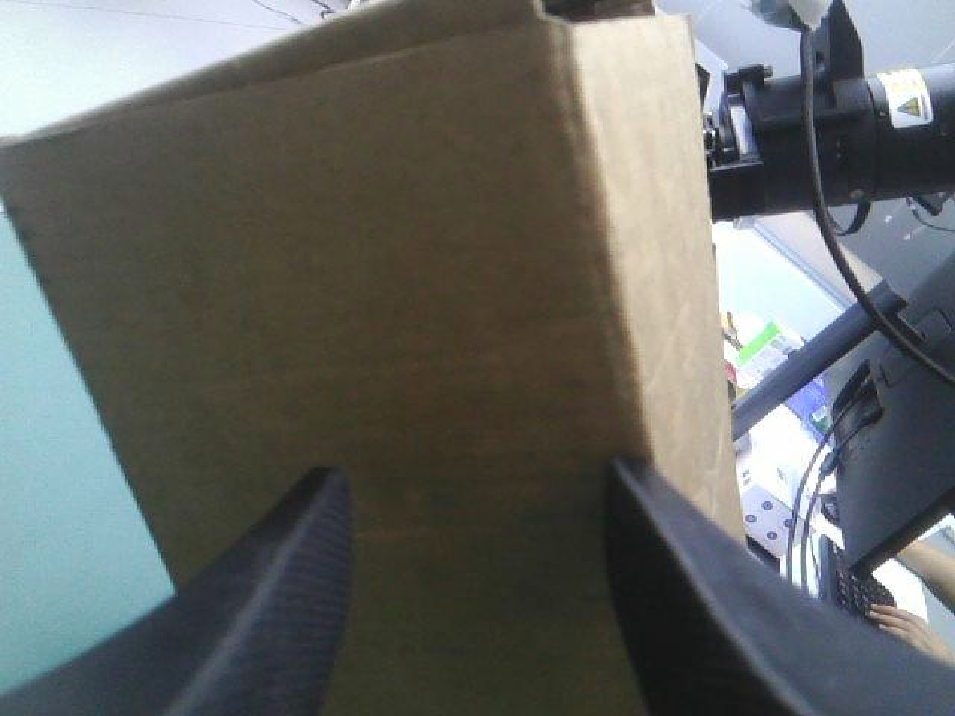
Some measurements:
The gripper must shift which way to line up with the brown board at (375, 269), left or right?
I'd say left.
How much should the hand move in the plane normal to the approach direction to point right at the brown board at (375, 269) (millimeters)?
Go 16 millimeters left and 40 millimeters up.
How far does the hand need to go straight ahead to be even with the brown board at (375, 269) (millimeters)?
About 7 millimeters along the axis.
